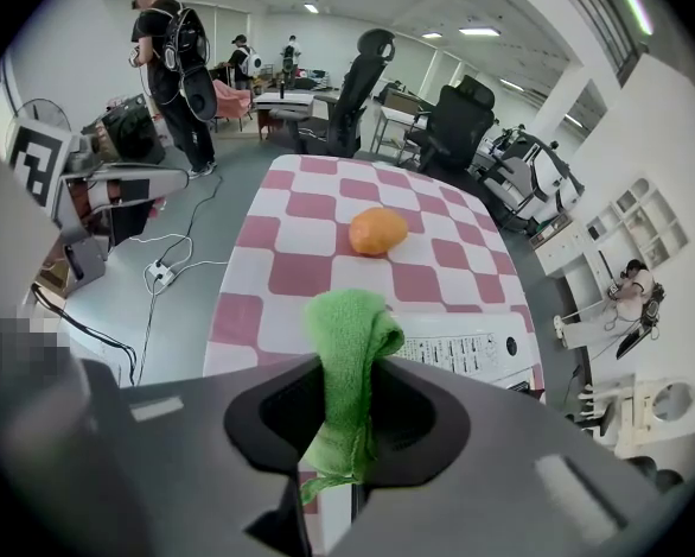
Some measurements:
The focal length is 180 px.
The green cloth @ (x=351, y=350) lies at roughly 8.7 cm from the camera.
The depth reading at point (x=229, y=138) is 162.9 cm.
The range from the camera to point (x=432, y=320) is 15.8 cm.
